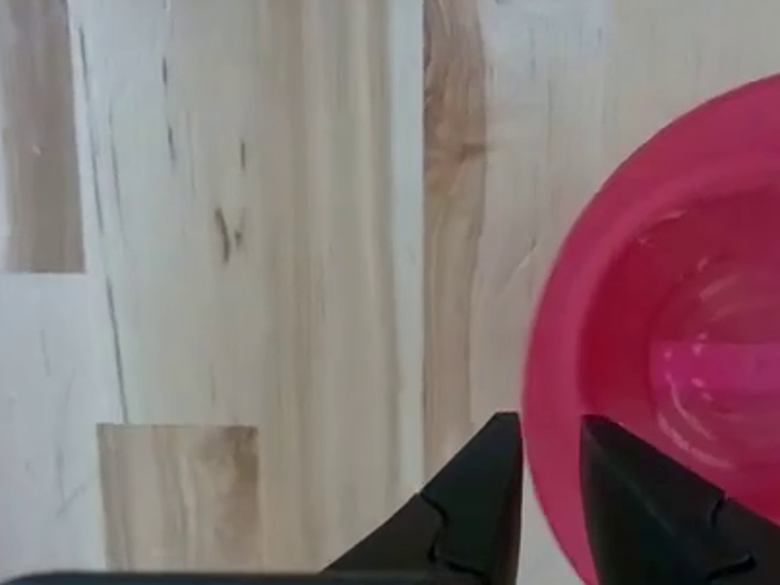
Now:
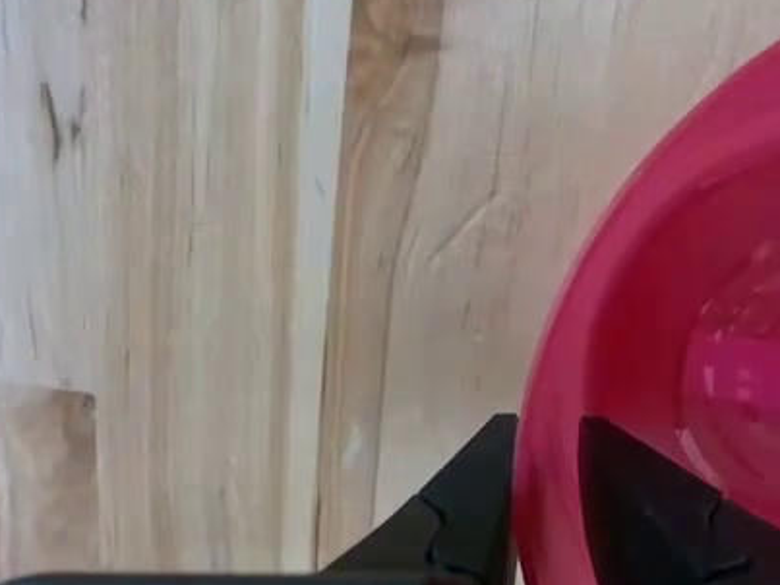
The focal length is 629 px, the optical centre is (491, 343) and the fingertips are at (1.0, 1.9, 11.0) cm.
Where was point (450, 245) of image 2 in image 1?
[507, 285]
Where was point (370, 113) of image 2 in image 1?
[443, 201]
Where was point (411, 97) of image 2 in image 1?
[470, 186]
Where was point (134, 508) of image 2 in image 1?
[287, 511]
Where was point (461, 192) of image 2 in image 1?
[511, 247]
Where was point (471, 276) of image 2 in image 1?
[525, 306]
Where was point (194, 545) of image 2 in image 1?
[332, 538]
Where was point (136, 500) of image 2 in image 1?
[289, 505]
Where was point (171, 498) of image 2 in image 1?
[314, 500]
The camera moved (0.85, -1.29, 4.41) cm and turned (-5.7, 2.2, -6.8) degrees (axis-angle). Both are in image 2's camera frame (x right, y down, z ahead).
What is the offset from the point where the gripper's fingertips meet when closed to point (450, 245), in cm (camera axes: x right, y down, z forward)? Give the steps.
Match in image 1: (507, 285)
Lens distortion: small
Without the rotation = (507, 285) rotated by (5.7, -2.2, 6.8) degrees = (494, 222)
Parallax in x = 494 - 450 = 44 px
Pixels from centre = 494 - 491 = 3 px
Depth = (focal length × move right - pixels from centre × move ahead) / parallax = (629 × 0.85 - 3 × 4.41) / 44 = (534.65 - 13.23) / 44 = 521.42 / 44 = 11.9 cm
Right of the camera = (x - centre x) × depth / focal length = (450 - 491) × 11.9 / 629 = -0.8 cm
Down from the camera = (y - centre y) × depth / focal length = (245 - 343) × 11.9 / 629 = -1.9 cm
Offset = (right, down, depth) - fingertips = (-0.8, -1.9, 11.9) - (1.0, 1.9, 11.0) = (-1.8, -3.8, 0.9) cm
Would the fingertips close on that exact spot? no
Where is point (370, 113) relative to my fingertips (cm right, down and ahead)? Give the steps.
Match in image 1: (443, 201)
Lens distortion: small
Without the rotation = (443, 201) rotated by (5.7, -2.2, 6.8) degrees = (438, 127)
Parallax in x = 438 - 370 = 68 px
Pixels from centre = 438 - 491 = -53 px
Depth = (focal length × move right - pixels from centre × move ahead) / parallax = (629 × 0.85 - (-53) × 4.41) / 68 = (534.65 - (-233.73)) / 68 = 768.38 / 68 = 11.3 cm
Right of the camera = (x - centre x) × depth / focal length = (370 - 491) × 11.3 / 629 = -2.2 cm
Down from the camera = (y - centre y) × depth / focal length = (113 - 343) × 11.3 / 629 = -4.1 cm
Offset = (right, down, depth) - fingertips = (-2.2, -4.1, 11.3) - (1.0, 1.9, 11.0) = (-3.2, -6.0, 0.3) cm
Would the fingertips close on that exact spot? no
